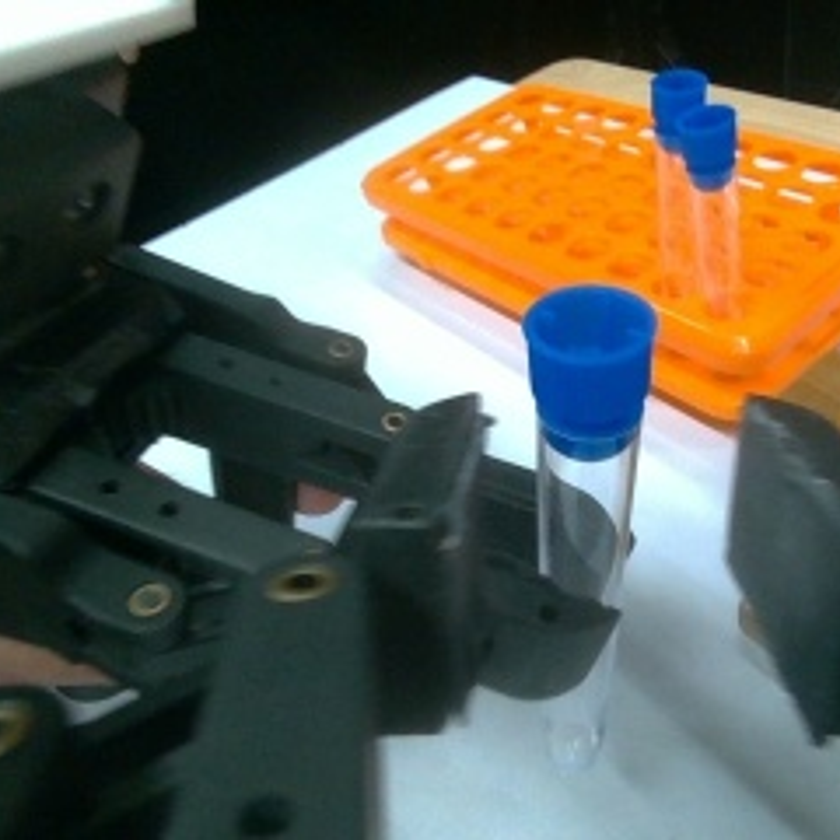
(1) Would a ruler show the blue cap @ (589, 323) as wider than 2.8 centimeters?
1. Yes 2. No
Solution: 2
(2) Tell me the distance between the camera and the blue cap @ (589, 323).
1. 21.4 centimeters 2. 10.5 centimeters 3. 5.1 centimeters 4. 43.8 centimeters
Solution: 2
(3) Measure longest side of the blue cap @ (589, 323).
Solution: 2.4 centimeters
